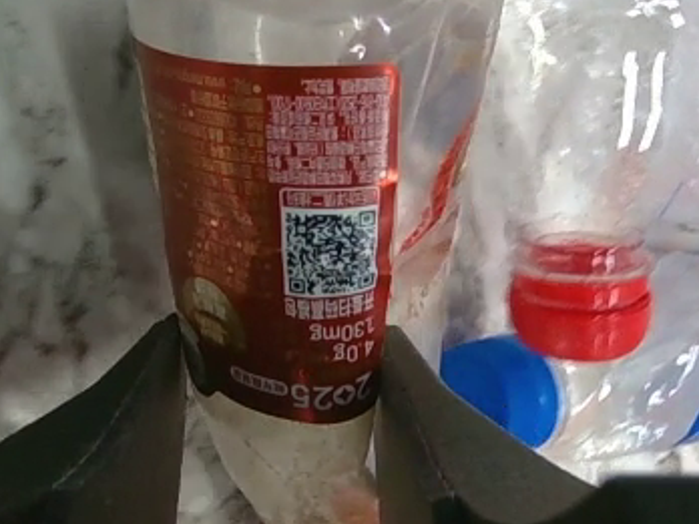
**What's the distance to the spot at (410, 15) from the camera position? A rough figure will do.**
10 centimeters

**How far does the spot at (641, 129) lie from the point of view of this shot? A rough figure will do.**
17 centimeters

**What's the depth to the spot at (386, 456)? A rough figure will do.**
11 centimeters

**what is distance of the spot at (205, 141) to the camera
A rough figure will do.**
11 centimeters

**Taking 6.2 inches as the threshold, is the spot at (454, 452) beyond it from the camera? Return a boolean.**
False

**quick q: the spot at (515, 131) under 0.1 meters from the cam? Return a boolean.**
False

